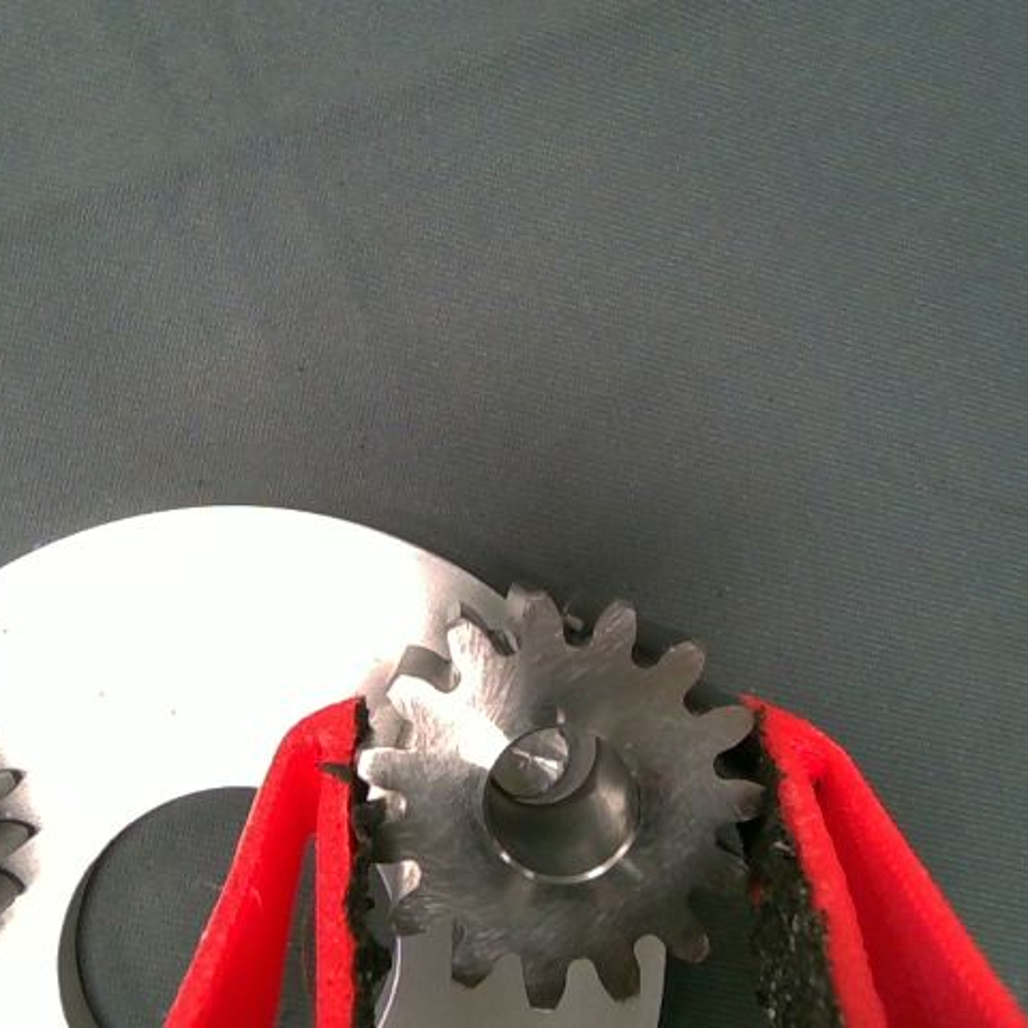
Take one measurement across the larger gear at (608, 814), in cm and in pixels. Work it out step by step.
True size ≈ 3.7 cm
Edges: (378, 742), (737, 855)
Apparent size = √((737 - 378)² + (855 - 742)²) = 376 px
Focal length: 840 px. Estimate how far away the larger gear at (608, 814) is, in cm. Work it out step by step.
Distance from the camera = focal length · true size / apparent size = 840 · 3.7 / 376 = 8.3 cm
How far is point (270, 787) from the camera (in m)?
0.081
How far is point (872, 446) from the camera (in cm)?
15.4
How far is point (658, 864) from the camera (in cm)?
8.2
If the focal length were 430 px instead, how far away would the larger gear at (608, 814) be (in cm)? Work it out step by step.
Distance from the camera = focal length · true size / apparent size = 430 · 3.7 / 376 = 4.2 cm
